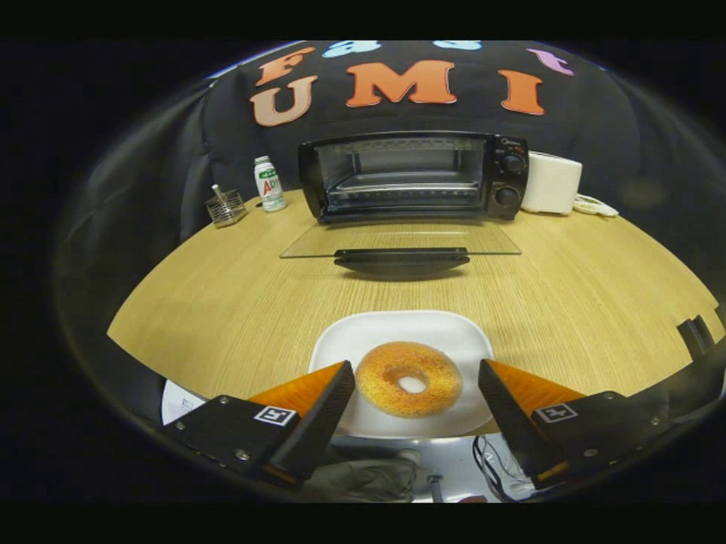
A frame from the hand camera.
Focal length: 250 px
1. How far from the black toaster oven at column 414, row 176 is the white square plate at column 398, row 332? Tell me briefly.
It comes to 15.1 inches.
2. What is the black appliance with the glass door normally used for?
Toasting or baking food
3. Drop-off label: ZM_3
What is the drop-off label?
The drop-off label is ZM_3.
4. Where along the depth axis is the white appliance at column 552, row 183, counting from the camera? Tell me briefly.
I'd say 12.5 inches.
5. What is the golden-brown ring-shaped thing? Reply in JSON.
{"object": "bagel or doughnut"}
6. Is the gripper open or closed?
The gripper is open.
